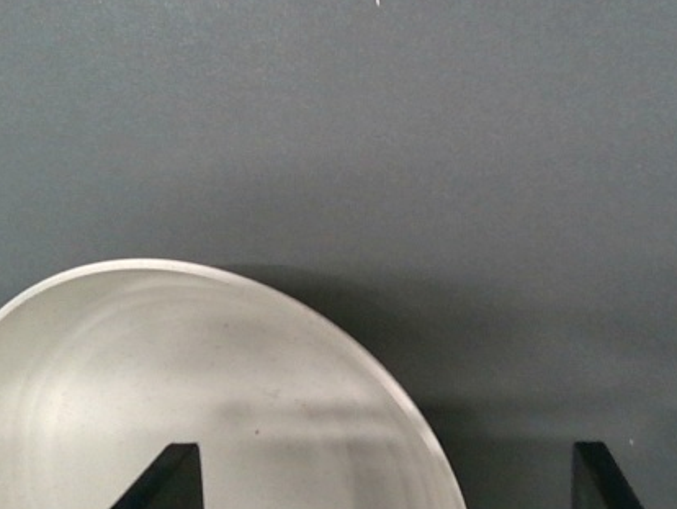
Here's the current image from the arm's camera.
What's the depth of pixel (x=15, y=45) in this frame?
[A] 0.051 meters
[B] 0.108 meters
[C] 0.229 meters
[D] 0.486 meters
[C] 0.229 meters

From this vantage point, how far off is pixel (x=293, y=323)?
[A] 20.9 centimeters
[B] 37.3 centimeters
[A] 20.9 centimeters

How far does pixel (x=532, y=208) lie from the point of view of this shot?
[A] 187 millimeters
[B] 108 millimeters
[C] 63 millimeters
[A] 187 millimeters

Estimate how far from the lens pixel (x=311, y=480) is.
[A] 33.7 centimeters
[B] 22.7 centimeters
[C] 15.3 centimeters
[B] 22.7 centimeters

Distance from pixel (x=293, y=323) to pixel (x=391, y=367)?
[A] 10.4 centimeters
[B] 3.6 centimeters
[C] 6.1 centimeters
[B] 3.6 centimeters

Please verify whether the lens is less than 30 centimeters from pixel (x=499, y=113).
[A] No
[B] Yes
[B] Yes

